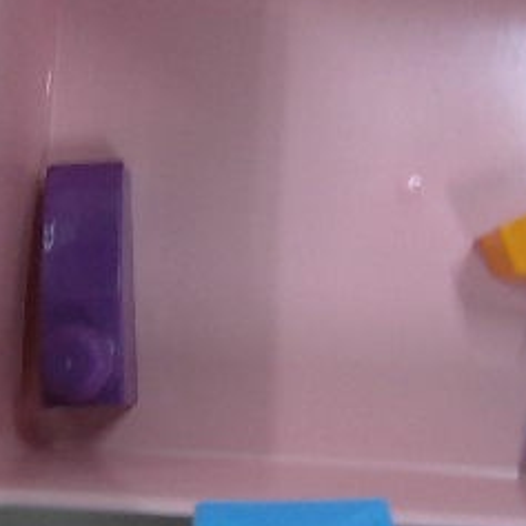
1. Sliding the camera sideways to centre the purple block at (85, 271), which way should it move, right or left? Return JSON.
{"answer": "left"}
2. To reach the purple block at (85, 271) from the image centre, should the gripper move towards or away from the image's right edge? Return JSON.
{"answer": "away from"}
